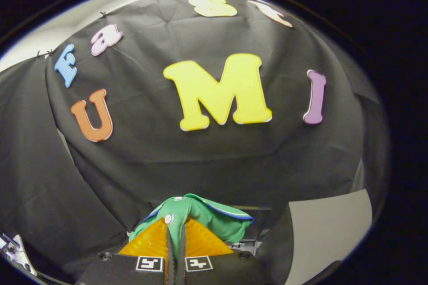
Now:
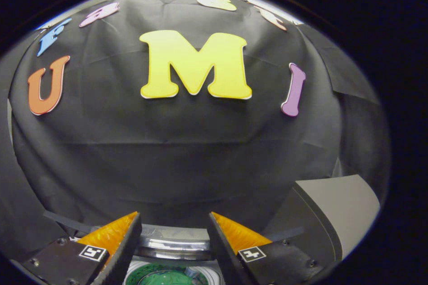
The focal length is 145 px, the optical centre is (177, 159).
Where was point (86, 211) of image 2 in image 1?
[145, 207]
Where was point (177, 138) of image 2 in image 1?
[215, 156]
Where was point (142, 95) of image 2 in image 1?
[182, 128]
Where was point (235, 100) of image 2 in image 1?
[258, 123]
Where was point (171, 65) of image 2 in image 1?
[199, 100]
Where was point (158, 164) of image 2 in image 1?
[203, 174]
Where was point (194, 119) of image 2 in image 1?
[226, 141]
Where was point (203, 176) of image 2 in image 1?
[237, 180]
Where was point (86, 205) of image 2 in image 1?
[146, 204]
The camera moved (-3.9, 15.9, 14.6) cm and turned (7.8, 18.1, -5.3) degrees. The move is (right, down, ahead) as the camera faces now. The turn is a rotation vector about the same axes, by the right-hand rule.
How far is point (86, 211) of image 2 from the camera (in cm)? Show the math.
In image 1: (145, 207)
Lens distortion: too large to triangulate
Depth by eye: about 67.9 cm
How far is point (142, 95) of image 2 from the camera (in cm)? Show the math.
In image 1: (182, 128)
Lens distortion: too large to triangulate
Depth by eye: about 41.8 cm
